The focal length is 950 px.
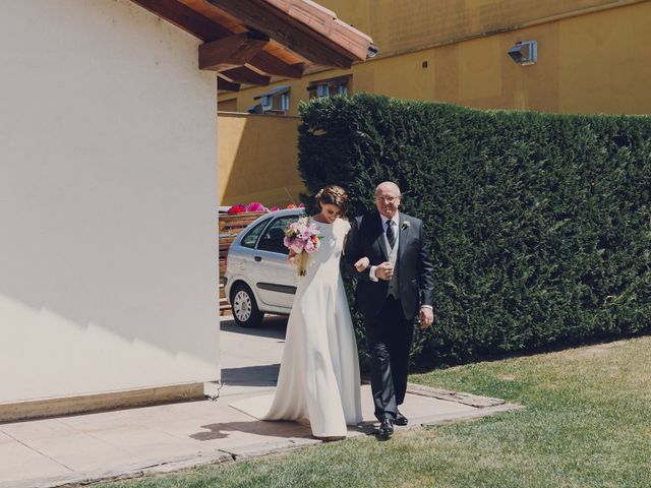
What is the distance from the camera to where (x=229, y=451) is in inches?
276

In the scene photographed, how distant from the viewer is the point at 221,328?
14.8 m

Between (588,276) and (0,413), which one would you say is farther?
(588,276)

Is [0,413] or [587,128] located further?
[587,128]

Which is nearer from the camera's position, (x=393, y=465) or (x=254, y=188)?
(x=393, y=465)

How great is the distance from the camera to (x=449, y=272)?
10.5 metres

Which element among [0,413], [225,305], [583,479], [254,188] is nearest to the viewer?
[583,479]

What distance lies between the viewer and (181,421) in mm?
8172

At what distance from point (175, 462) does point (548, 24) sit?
13.8 meters

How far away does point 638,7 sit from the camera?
16.5m

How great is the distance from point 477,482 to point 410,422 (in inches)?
69.4

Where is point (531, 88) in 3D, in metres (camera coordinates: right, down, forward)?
(3.98, -3.00, 18.34)

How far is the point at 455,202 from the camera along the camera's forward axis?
10523 mm

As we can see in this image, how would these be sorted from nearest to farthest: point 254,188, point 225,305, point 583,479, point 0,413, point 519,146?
point 583,479 < point 0,413 < point 519,146 < point 225,305 < point 254,188

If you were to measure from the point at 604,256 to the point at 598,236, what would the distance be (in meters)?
0.32

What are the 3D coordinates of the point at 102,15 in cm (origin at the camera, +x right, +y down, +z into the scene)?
(-199, -203, 845)

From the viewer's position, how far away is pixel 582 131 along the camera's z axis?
38.2ft

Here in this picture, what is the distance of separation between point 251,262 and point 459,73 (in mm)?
7688

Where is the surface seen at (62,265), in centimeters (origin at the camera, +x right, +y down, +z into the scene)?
(-228, 19, 822)

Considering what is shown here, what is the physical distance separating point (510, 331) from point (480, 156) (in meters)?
2.09

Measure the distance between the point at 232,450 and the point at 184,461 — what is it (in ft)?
1.39

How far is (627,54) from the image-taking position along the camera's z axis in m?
16.6

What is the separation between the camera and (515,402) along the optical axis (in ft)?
29.3
